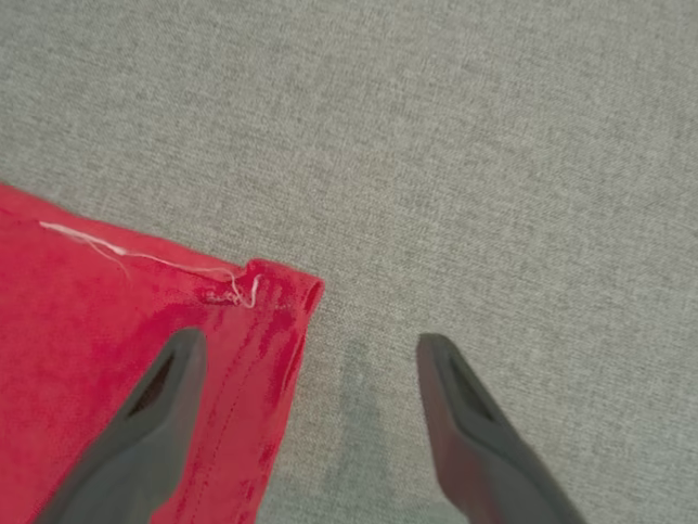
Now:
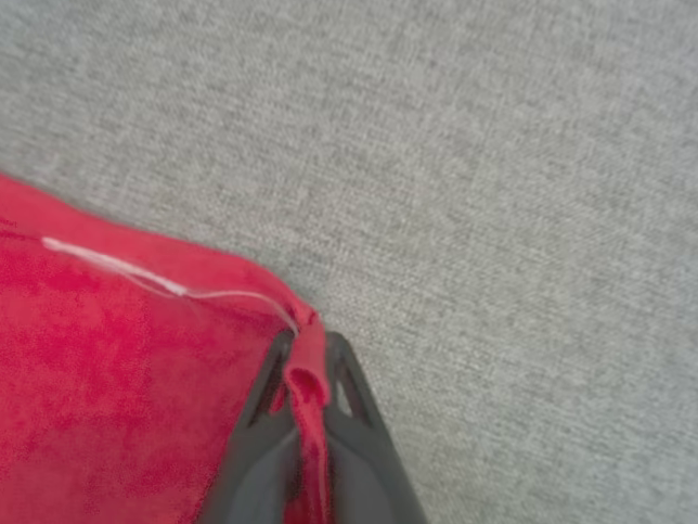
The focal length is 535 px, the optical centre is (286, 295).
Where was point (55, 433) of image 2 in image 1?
[65, 360]
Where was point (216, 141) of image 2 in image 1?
[161, 174]
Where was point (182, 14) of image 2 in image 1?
[137, 94]
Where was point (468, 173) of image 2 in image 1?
[324, 188]
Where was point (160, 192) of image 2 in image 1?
[127, 207]
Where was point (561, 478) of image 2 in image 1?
[391, 379]
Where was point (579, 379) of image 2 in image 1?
[399, 316]
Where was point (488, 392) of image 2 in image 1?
[341, 326]
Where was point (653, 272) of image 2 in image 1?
[445, 247]
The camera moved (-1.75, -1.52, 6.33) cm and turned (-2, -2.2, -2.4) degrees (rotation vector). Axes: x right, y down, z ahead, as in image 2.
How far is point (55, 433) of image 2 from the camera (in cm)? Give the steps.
In image 1: (65, 360)
Lens distortion: small
Corrected for the turn = (65, 360) rotated by (2, 2.2, 2.4) degrees = (87, 332)
Parallax in y = 332 - 433 = -101 px
Pixels from centre = 332 - 295 = 37 px
Depth = (focal length * move down - pixels from centre * move ahead) / parallax = (535 * (-1.52) - 37 * 6.33) / (-101) = (-813.2 - 234.21) / (-101) = -1047.41 / (-101) = 10.4 cm
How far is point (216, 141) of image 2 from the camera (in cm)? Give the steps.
In image 1: (161, 174)
Lens distortion: small
Corrected for the turn = (161, 174) rotated by (2, 2.2, 2.4) degrees = (187, 151)
Parallax in x = 187 - 216 = -29 px
Pixels from centre = 187 - 286 = -99 px
Depth = (focal length * move right - pixels from centre * move ahead) / parallax = (535 * (-1.75) - (-99) * 6.33) / (-29) = (-936.25 - (-626.67)) / (-29) = -309.58 / (-29) = 10.7 cm
